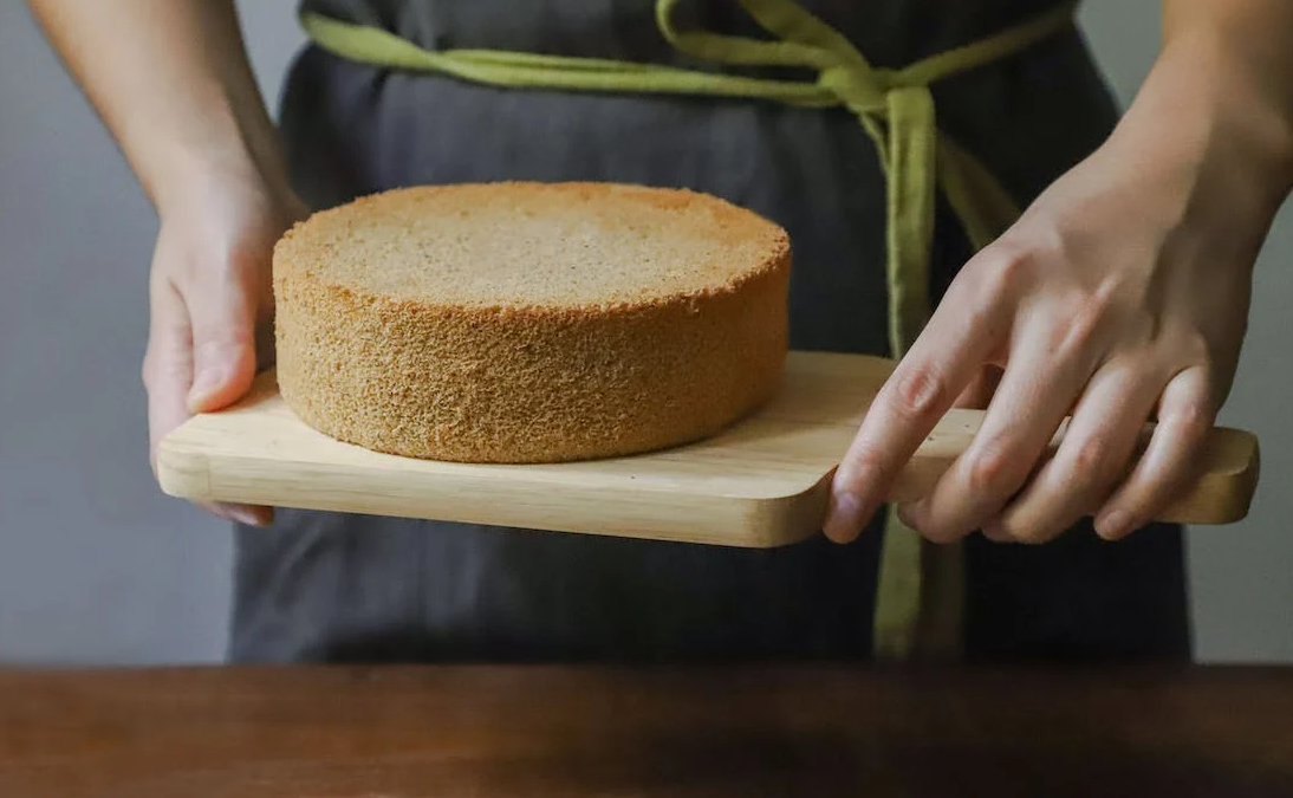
direct distance the wooden cutting board at [623, 492]–the round cake at [531, 318] - 6.2 centimeters
shallower of the surface at [969, 46] and the wooden cutting board - The wooden cutting board
the round cake distance from lens - 64.1 centimeters
range the surface at [1032, 594] to the surface at [1037, 234] - 22.5 centimeters
depth at the surface at [1032, 594] - 83.6 centimeters
closer one (the surface at [1037, 234], the surface at [878, 185]) - The surface at [1037, 234]
Euclidean the surface at [969, 46]–the surface at [878, 185] - 6.3 centimeters
